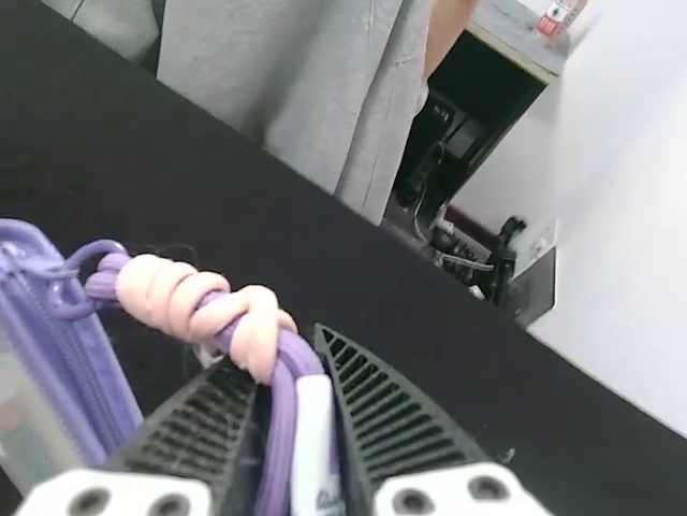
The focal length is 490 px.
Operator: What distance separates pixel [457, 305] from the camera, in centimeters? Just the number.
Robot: 53.6
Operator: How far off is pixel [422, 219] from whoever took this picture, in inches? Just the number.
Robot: 74.1
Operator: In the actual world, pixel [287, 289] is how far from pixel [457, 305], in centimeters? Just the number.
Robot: 19.8
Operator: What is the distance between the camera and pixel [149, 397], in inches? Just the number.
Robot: 13.6
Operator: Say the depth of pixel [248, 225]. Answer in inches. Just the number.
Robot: 19.4
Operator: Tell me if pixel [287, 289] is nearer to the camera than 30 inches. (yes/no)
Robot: Yes
